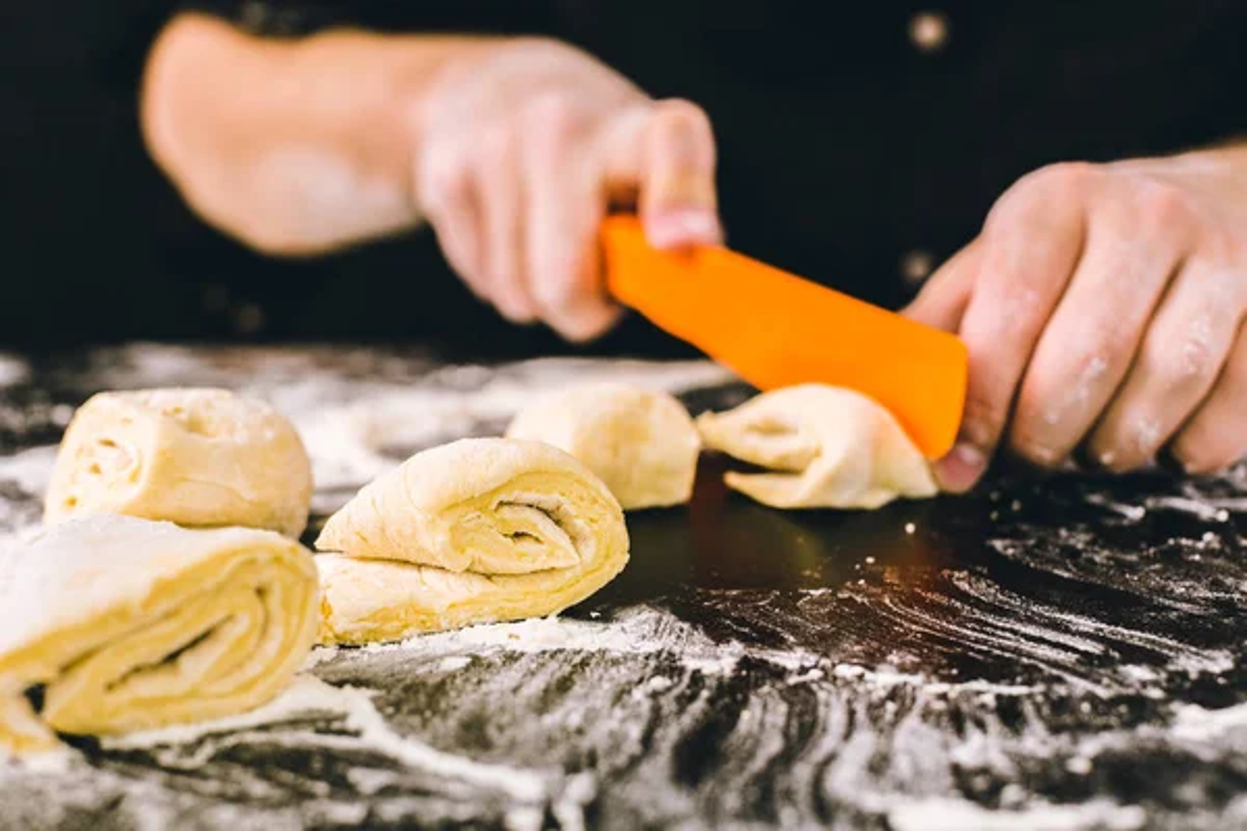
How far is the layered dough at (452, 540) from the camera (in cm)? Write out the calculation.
Edge pixels: (315, 559), (623, 512)
True span ≈ 7.9 cm
Span in the image = sqrt((623 - 315)^2 + (559 - 512)^2) = 312 px
Focal length ≈ 1910 px
Distance from the camera = focal length * true span / span in the image = 1910 * 7.9 / 312 = 48.4 cm
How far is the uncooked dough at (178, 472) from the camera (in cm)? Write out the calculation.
Edge pixels: (56, 456), (312, 469)
True span ≈ 7.1 cm
Span in the image = sqrt((312 - 56)^2 + (469 - 456)^2) = 256 px
Distance from the camera = focal length * true span / span in the image = 1910 * 7.1 / 256 = 53.0 cm
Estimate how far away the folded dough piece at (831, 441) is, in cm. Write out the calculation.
Edge pixels: (704, 447), (916, 448)
True span ≈ 6.3 cm
Span in the image = sqrt((916 - 704)^2 + (448 - 447)^2) = 212 px
Distance from the camera = focal length * true span / span in the image = 1910 * 6.3 / 212 = 56.8 cm
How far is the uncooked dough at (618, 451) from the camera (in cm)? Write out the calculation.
Edge pixels: (533, 399), (691, 496)
True span ≈ 5.5 cm
Span in the image = sqrt((691 - 533)^2 + (496 - 399)^2) = 185 px
Distance from the camera = focal length * true span / span in the image = 1910 * 5.5 / 185 = 56.8 cm
